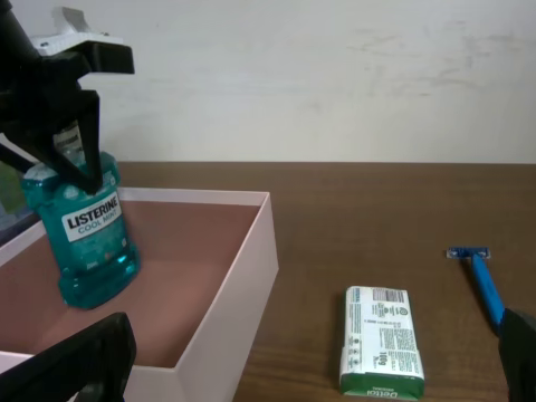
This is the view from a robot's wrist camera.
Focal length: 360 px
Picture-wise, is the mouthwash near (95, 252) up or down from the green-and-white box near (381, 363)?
up

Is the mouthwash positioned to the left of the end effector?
yes

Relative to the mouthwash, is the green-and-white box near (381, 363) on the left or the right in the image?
right

